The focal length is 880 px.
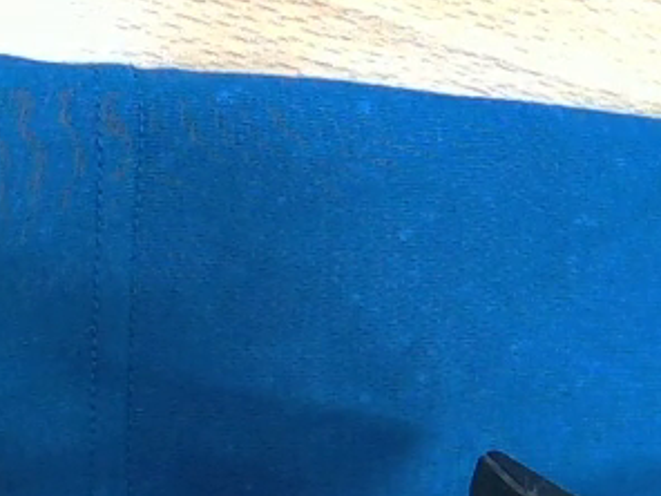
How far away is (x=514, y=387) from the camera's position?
0.556 feet

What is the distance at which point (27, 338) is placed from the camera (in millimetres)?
142

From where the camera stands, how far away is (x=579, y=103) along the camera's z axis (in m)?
0.17

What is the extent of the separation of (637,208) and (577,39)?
34mm

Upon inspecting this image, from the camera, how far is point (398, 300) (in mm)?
161

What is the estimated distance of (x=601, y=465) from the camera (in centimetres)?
17.5

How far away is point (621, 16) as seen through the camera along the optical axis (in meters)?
0.17

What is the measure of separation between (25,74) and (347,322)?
69mm

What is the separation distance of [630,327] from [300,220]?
0.231 feet

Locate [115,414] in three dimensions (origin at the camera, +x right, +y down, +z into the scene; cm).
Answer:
(-3.8, 2.9, 14.8)

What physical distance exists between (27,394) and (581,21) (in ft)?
0.40

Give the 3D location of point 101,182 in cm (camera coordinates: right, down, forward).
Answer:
(-3.8, -1.1, 14.4)

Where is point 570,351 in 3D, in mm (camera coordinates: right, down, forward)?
(46, 20, 173)

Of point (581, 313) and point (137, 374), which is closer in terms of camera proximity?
point (137, 374)

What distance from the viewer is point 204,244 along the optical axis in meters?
0.15

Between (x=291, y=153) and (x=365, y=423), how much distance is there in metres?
0.05

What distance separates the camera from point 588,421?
17.4 centimetres

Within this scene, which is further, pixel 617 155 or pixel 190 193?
pixel 617 155

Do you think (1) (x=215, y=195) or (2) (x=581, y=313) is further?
(2) (x=581, y=313)

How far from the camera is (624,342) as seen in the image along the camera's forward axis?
0.576ft

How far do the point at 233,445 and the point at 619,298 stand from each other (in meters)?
0.08
